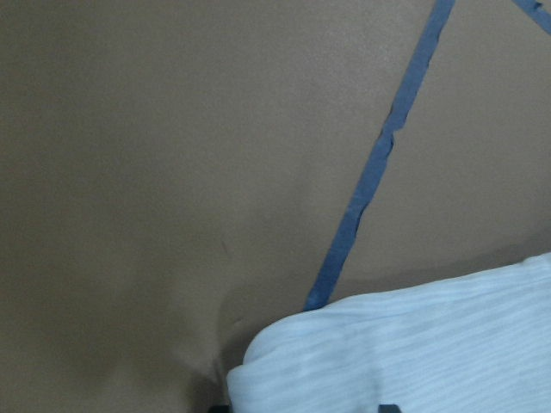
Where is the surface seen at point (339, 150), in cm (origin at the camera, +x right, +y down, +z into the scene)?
(2.7, -2.5, 17.0)

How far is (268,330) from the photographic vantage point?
15.2cm

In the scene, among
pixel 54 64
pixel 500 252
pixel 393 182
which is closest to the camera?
pixel 54 64

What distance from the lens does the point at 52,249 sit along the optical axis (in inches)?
5.31

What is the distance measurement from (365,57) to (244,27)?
0.055 meters

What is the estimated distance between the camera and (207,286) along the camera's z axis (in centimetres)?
15.0

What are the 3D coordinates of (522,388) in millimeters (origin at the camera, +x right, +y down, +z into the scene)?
(125, 91, 201)

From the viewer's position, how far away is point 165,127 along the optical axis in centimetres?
14.6

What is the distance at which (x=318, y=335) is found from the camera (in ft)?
0.539

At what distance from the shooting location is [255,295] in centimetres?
15.6

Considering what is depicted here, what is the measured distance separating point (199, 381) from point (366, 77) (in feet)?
0.467

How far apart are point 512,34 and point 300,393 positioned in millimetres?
202

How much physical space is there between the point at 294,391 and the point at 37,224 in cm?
11.1

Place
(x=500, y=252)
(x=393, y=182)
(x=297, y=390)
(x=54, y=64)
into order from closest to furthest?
(x=54, y=64)
(x=297, y=390)
(x=393, y=182)
(x=500, y=252)

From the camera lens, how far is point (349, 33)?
0.564 ft

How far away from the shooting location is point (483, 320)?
0.189 meters

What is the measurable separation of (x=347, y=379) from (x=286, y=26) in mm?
148

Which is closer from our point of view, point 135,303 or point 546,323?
point 135,303

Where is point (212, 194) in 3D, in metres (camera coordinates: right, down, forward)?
(-0.024, -0.006, 0.151)

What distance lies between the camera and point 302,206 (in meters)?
0.164

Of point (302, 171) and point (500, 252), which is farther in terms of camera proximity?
point (500, 252)

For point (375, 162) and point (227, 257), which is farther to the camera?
point (375, 162)

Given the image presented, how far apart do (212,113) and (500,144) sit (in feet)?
0.479
